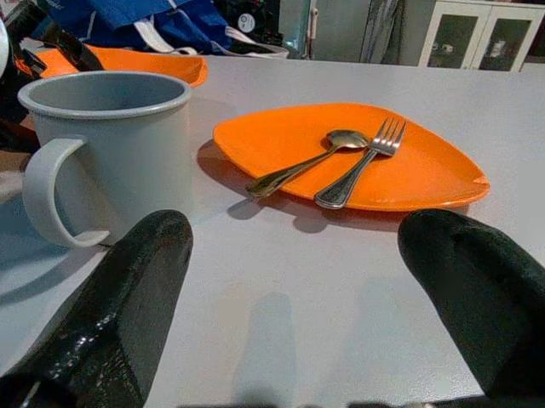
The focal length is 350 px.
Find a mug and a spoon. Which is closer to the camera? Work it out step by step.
Mug: pixel (112, 127), depth ≈ 15.4 cm
Spoon: pixel (264, 186), depth ≈ 21.7 cm
Comparison: 15.4 < 21.7
Answer: mug
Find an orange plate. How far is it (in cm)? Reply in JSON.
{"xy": [428, 173], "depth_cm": 28.9}
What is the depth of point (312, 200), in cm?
22.8
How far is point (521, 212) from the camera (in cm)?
25.3
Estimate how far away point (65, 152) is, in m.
0.144
